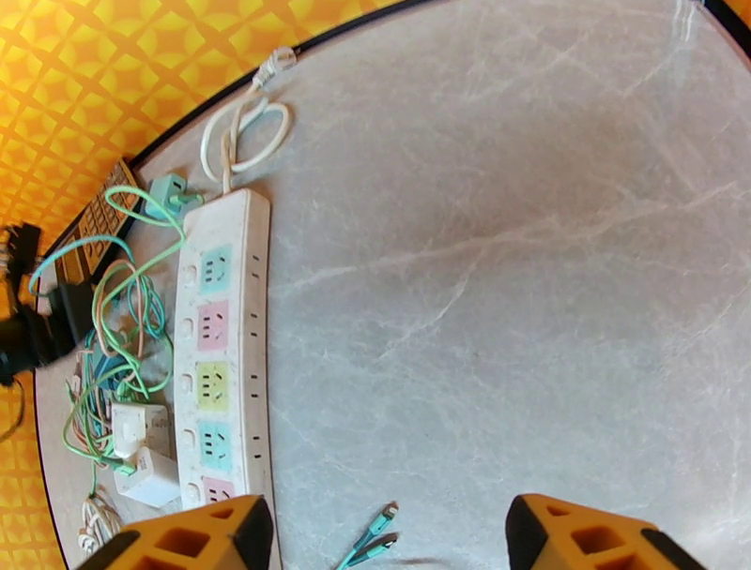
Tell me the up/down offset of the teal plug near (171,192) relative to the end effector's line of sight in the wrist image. up: 0.032 m
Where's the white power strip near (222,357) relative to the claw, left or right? left
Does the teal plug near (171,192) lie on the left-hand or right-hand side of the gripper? left
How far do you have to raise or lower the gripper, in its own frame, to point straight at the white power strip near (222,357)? down: 0.063 m
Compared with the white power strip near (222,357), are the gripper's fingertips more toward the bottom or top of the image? bottom
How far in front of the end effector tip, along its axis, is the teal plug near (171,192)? approx. 0.289 m
